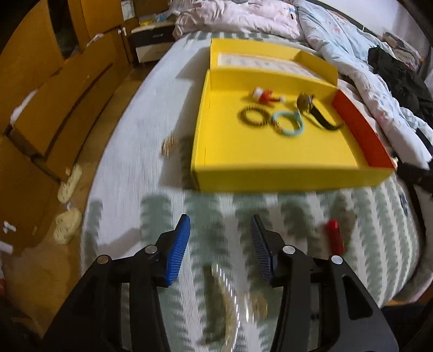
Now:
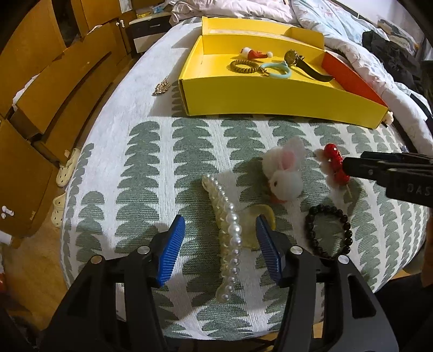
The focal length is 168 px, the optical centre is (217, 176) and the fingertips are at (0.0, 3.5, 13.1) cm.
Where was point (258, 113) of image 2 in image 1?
[269, 191]
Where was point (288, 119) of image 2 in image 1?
[296, 190]
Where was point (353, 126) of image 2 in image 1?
[358, 188]
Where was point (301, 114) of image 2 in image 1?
[310, 188]
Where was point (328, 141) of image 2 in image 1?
[331, 213]
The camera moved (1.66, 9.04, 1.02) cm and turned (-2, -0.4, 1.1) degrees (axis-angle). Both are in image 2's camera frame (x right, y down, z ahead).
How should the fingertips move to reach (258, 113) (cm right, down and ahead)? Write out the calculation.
In image 1: (269, 191)
Lens distortion: too large to triangulate
Depth ≈ 19.7 cm
Right of the camera ≈ 5.2 cm
Down from the camera ≈ -8.0 cm
From the fingertips = (right, down, depth) - fingertips = (5.2, -8.0, 19.7) - (0.0, 3.5, 13.1) = (5.2, -11.5, 6.6) cm
Would the fingertips close on that exact spot? no
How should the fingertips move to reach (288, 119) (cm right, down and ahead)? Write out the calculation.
In image 1: (296, 190)
Lens distortion: too large to triangulate
Depth ≈ 20.9 cm
Right of the camera ≈ 9.8 cm
Down from the camera ≈ -8.0 cm
From the fingertips = (right, down, depth) - fingertips = (9.8, -8.0, 20.9) - (0.0, 3.5, 13.1) = (9.8, -11.5, 7.8) cm
Would the fingertips close on that exact spot? no
